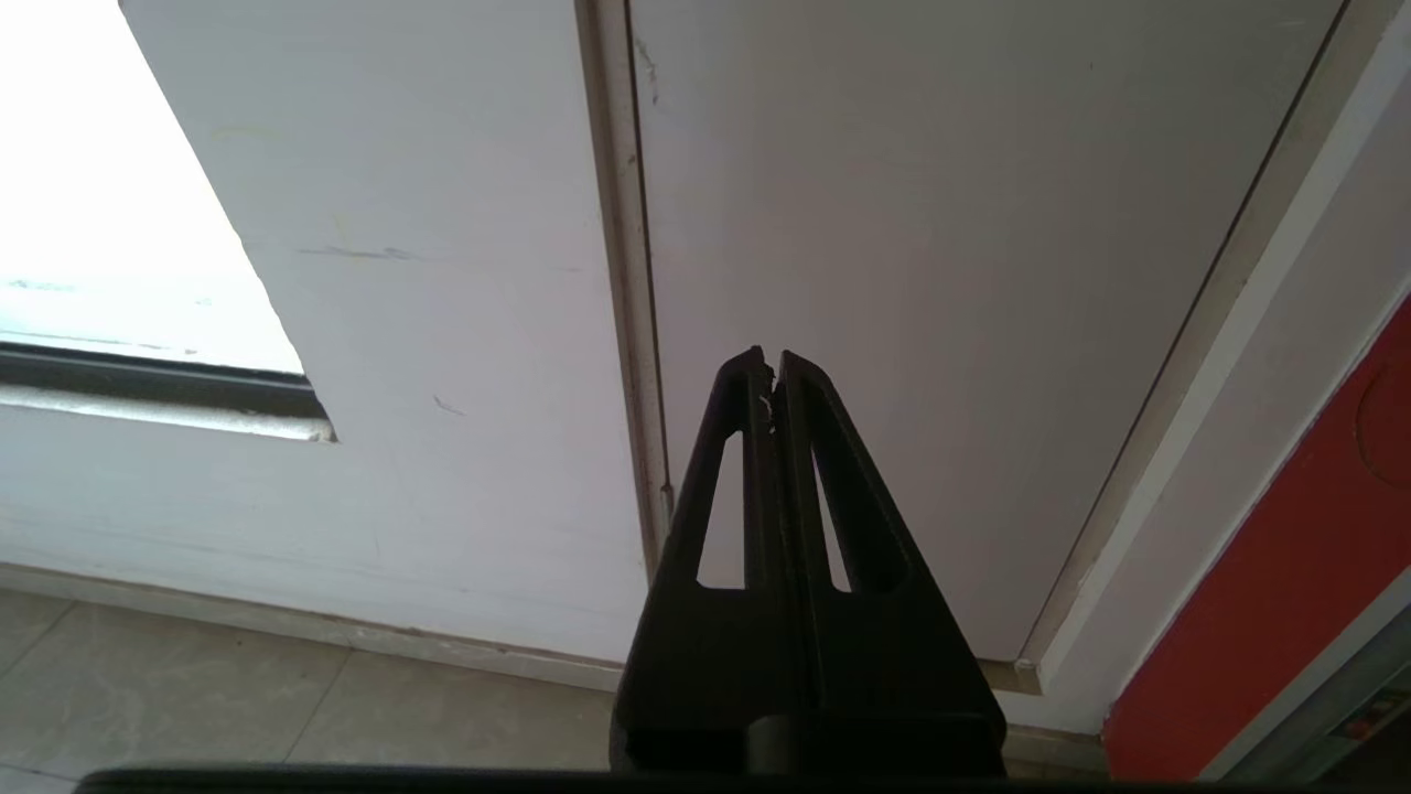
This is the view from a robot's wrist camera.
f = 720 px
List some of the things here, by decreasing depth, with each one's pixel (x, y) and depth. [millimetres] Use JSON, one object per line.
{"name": "window", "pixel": [116, 237], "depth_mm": 876}
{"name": "white door", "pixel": [410, 189], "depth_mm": 664}
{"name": "white door", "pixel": [993, 227], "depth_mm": 619}

